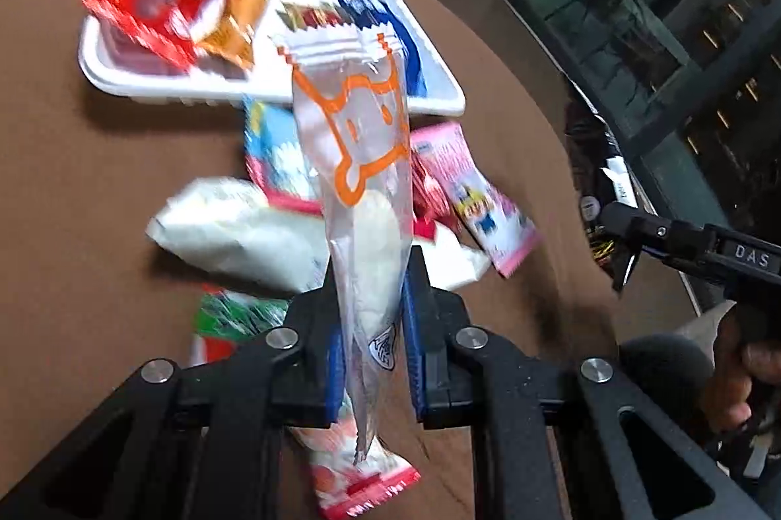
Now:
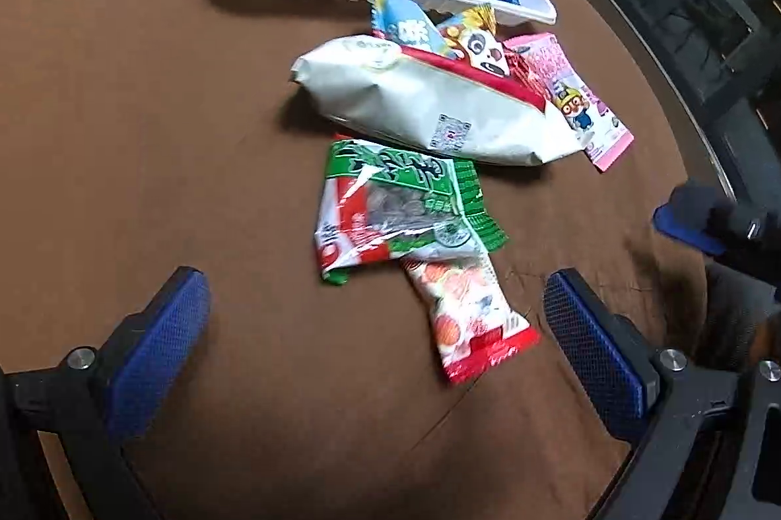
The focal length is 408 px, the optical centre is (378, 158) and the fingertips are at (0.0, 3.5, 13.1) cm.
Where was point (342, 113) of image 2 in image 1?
[208, 266]
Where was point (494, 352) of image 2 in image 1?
[374, 494]
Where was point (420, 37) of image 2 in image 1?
[296, 167]
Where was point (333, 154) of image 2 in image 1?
[200, 308]
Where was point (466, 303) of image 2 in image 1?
[341, 455]
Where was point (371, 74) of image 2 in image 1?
[233, 231]
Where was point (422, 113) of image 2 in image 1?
[292, 263]
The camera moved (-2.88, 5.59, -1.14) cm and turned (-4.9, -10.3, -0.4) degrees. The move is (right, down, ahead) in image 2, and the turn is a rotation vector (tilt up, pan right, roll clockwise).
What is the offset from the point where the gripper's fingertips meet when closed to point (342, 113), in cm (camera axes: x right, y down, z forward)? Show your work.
In image 1: (208, 266)
Lens distortion: too large to triangulate
Depth by eye ≈ 19.5 cm
Right of the camera = (x - centre x) × depth / focal length = (342 - 378) × 19.5 / 408 = -1.7 cm
Down from the camera = (y - centre y) × depth / focal length = (113 - 158) × 19.5 / 408 = -2.2 cm
Offset = (right, down, depth) - fingertips = (-1.7, -2.2, 19.5) - (0.0, 3.5, 13.1) = (-1.7, -5.7, 6.4) cm
Between the fingers? no
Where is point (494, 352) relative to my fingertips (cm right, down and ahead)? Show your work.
In image 1: (374, 494)
Lens distortion: too large to triangulate
Depth by eye ≈ 16.3 cm
Right of the camera ≈ 5.2 cm
Down from the camera ≈ 8.7 cm
Offset = (right, down, depth) - fingertips = (5.2, 8.7, 16.3) - (0.0, 3.5, 13.1) = (5.2, 5.2, 3.2) cm
Between the fingers? no
